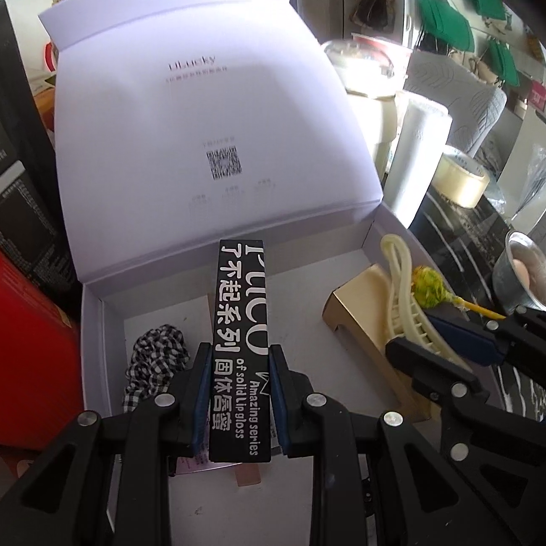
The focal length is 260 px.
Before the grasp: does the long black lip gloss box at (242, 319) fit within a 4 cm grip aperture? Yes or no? Yes
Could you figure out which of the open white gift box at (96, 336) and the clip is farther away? The open white gift box is more distant.
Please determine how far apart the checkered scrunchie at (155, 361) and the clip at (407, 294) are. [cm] That's roughly 14.2 cm.
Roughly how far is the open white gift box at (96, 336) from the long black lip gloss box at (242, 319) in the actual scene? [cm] They're about 9.3 cm apart.
